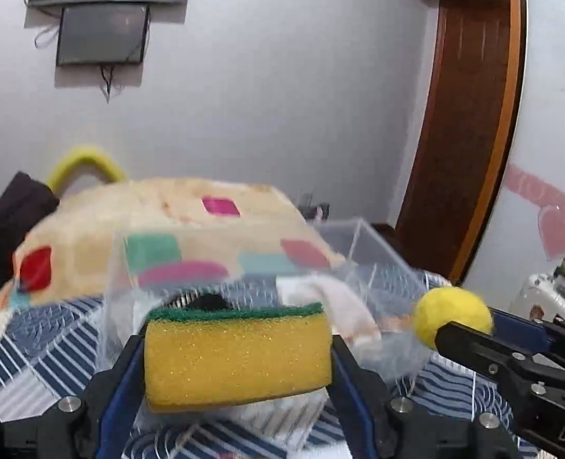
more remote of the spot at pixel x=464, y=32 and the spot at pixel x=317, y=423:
The spot at pixel x=464, y=32
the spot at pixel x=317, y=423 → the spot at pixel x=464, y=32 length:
2.44 meters
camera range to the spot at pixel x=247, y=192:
0.94 meters
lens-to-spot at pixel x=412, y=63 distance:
1.94 meters
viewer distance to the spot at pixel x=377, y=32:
1.71 meters
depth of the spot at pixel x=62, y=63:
0.98 meters
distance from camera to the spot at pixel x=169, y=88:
1.34 meters
